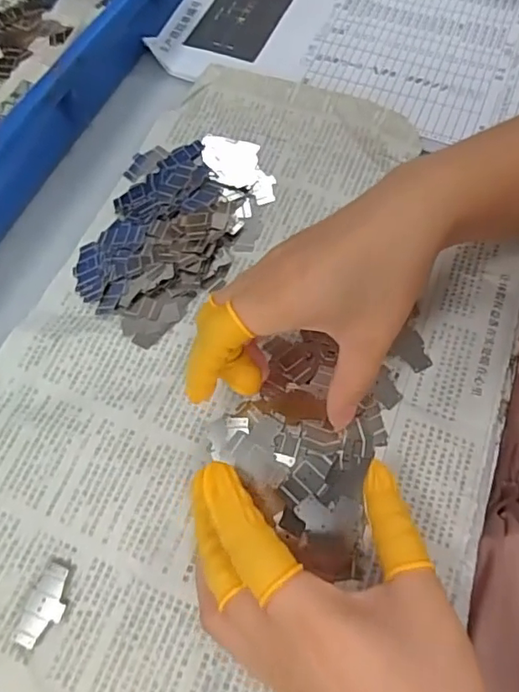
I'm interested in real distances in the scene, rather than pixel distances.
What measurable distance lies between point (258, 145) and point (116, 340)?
0.165 m

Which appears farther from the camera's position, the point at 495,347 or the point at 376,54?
the point at 376,54

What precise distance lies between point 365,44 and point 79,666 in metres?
0.422

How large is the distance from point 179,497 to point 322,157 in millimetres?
230

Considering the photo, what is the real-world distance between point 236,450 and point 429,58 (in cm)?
31.4

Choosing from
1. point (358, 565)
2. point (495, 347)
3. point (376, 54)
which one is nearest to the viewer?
point (358, 565)

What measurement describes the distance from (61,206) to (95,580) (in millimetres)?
228

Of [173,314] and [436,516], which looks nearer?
[436,516]

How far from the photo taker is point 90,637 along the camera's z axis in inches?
10.89

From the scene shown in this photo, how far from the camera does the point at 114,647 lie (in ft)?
0.899

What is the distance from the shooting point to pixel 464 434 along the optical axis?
29.3cm

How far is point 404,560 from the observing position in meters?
0.226

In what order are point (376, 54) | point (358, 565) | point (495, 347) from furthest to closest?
point (376, 54) → point (495, 347) → point (358, 565)

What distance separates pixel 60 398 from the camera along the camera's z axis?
1.043 ft

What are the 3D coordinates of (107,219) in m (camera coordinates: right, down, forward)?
(-0.100, -0.086, 0.361)

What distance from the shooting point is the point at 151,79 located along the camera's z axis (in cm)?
39.9

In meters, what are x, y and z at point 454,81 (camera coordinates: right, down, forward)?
(0.141, -0.193, 0.374)

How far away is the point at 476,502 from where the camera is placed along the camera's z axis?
0.922 feet

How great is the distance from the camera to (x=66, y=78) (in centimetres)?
32.9

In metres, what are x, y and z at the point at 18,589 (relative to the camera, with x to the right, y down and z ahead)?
(-0.115, 0.113, 0.287)

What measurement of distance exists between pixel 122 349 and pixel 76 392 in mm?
34

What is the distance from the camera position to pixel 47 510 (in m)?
0.298

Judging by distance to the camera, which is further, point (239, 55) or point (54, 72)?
point (239, 55)
